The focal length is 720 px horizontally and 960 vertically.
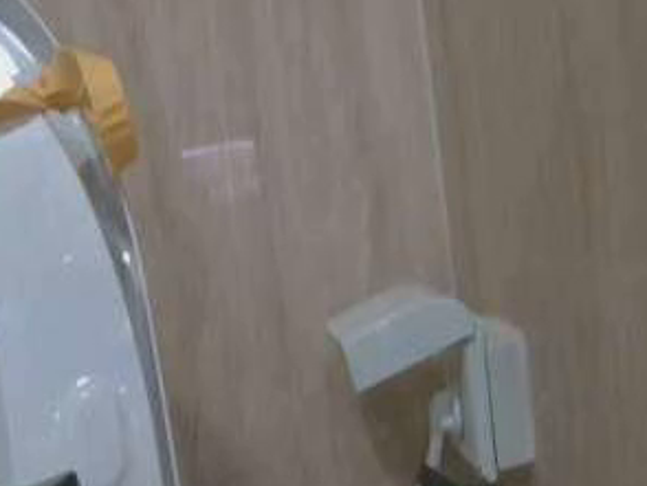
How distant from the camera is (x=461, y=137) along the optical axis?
29.57 inches

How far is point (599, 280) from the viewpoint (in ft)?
1.865

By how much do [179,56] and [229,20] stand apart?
58 mm

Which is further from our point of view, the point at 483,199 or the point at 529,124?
the point at 483,199

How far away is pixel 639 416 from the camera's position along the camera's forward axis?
0.540 meters

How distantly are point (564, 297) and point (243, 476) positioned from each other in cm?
32.1

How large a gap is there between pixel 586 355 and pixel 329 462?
253 mm

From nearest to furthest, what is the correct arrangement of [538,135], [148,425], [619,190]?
[148,425]
[619,190]
[538,135]

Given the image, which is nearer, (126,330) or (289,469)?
(126,330)

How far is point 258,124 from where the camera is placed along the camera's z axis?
28.54 inches

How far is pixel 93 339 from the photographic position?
0.376m

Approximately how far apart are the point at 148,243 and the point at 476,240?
330 millimetres

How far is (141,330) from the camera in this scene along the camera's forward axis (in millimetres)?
383

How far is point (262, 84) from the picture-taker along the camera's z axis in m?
0.728

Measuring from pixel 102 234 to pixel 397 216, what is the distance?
1.303ft

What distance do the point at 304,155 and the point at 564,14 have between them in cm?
26.4

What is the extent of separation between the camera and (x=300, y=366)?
71.7 centimetres

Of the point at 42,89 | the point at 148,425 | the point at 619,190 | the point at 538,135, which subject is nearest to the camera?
the point at 148,425

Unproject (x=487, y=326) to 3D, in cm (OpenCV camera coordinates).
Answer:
(13.5, 5.3, 62.0)

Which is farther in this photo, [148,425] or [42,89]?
[42,89]

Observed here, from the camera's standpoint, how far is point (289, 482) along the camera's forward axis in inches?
27.88

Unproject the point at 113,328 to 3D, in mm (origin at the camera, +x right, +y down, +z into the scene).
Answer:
(-115, 35, 378)

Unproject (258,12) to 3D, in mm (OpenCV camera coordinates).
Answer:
(-68, -176, 731)
